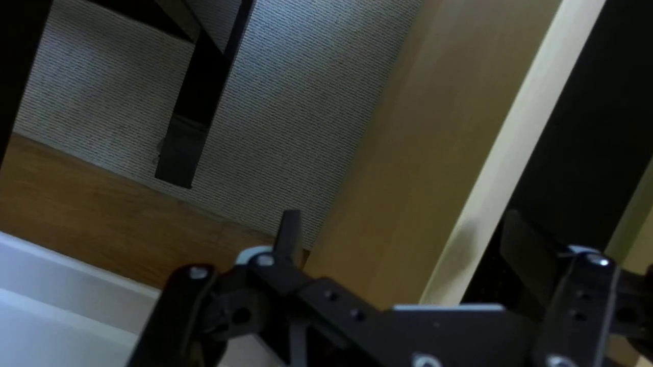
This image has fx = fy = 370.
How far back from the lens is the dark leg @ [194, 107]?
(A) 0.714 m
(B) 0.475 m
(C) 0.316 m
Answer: (A) 0.714 m
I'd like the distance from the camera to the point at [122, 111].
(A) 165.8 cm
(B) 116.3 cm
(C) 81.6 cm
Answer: (C) 81.6 cm
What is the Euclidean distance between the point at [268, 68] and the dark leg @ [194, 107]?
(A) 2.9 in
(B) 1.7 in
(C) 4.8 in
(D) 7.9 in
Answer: (D) 7.9 in
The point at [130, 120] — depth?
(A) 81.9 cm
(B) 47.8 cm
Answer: (A) 81.9 cm
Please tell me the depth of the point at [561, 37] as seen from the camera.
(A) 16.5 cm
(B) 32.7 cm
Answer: (A) 16.5 cm
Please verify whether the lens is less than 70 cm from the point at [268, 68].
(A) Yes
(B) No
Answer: (B) No
